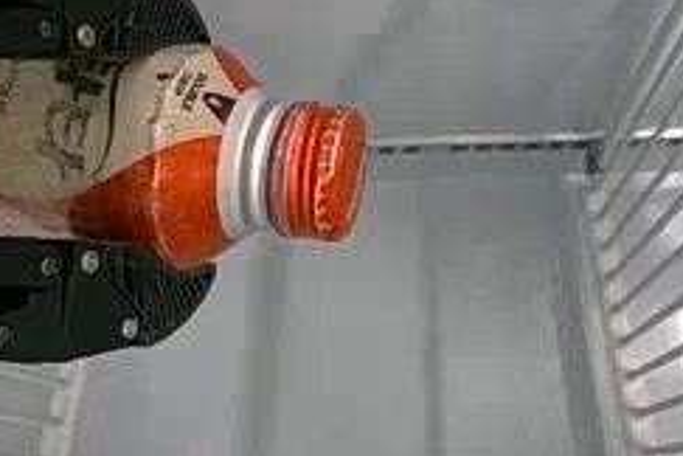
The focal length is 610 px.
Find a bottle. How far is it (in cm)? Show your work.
Location: (144, 153)
Edges: (127, 63), (127, 240)
Size in the image = 240 - 63 = 177 px
True size ≈ 4.1 cm
Depth = focal length × true size / size in the image = 610 × 4.1 / 177 = 14.1 cm
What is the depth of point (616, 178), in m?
0.33
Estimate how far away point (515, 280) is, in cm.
35.0
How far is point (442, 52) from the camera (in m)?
0.28
